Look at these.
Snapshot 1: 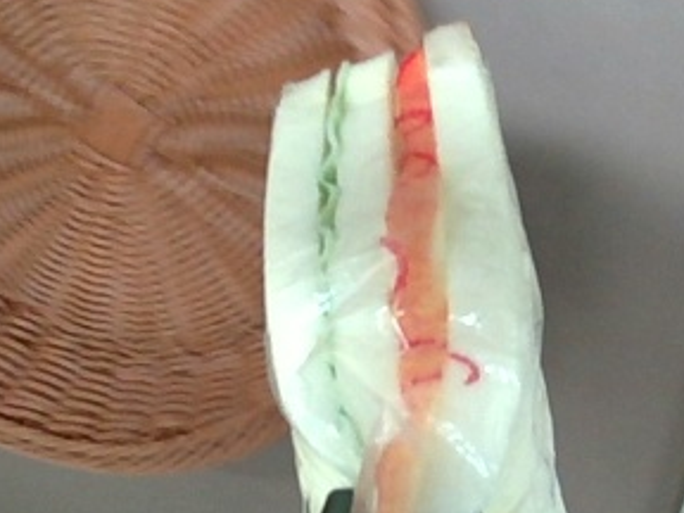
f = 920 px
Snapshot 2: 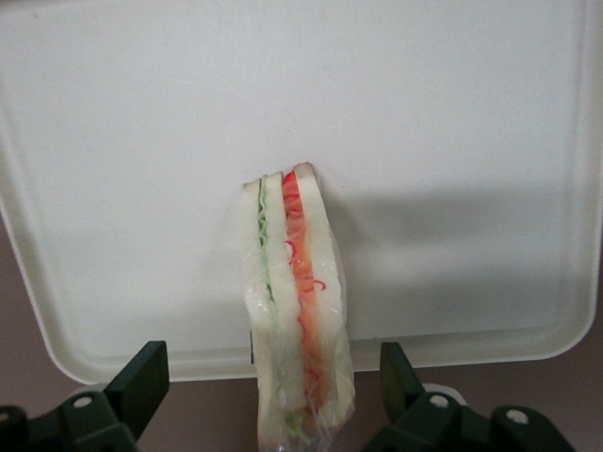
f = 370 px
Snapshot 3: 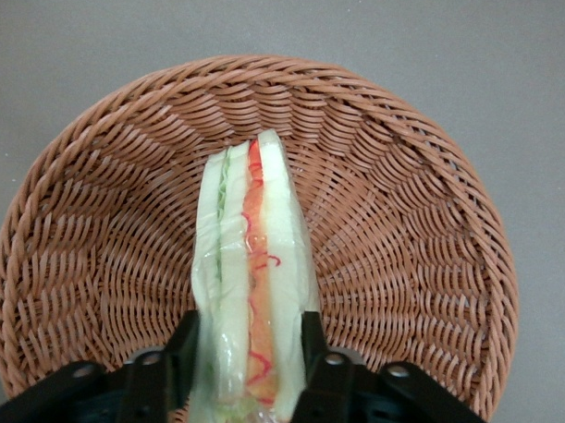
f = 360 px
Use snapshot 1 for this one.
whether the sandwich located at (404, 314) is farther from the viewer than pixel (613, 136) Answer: No
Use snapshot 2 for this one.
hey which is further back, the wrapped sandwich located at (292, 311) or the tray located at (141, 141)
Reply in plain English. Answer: Probably the tray.
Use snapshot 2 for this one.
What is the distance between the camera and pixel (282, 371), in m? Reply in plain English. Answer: It's roughly 0.156 m from the lens.
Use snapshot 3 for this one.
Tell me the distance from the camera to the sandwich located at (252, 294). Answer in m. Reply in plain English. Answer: Roughly 0.148 m.
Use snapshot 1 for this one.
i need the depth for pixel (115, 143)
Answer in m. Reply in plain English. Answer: 0.427 m from the camera.
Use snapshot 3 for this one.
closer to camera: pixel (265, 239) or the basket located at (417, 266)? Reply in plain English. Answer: It's pixel (265, 239).
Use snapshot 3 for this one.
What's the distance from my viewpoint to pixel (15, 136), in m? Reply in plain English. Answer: Estimated at 0.236 m.
